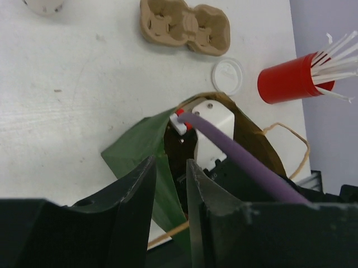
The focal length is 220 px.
[request] Which side of the fingers is the brown two-hole cardboard cup carrier located at (184, 26) on, and how far over in cm?
[reply] Right 1.2 cm.
[request] how far ahead along the gripper direction is the brown two-hole cardboard cup carrier located at (184, 26)
(a) 37.7 cm
(b) 79.6 cm
[reply] a
